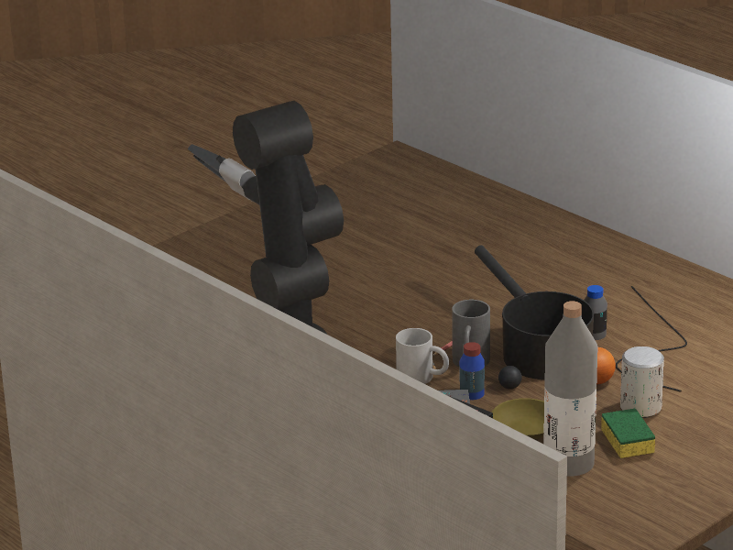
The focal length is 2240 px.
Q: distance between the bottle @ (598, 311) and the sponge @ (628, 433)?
As the crow flies, the bottle @ (598, 311) to the sponge @ (628, 433) is 0.39 m.

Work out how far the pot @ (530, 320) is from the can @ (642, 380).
The pot @ (530, 320) and the can @ (642, 380) sit about 0.35 m from each other.

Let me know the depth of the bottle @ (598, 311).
The distance from the camera to the bottle @ (598, 311) is 4.22 m.

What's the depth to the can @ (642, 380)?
By my estimate, the can @ (642, 380) is 3.96 m from the camera.

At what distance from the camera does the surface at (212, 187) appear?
Looking through the camera, the surface at (212, 187) is about 6.37 m away.

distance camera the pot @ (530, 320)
The pot @ (530, 320) is at a depth of 4.24 m.

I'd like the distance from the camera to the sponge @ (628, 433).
The sponge @ (628, 433) sits 3.89 m from the camera.

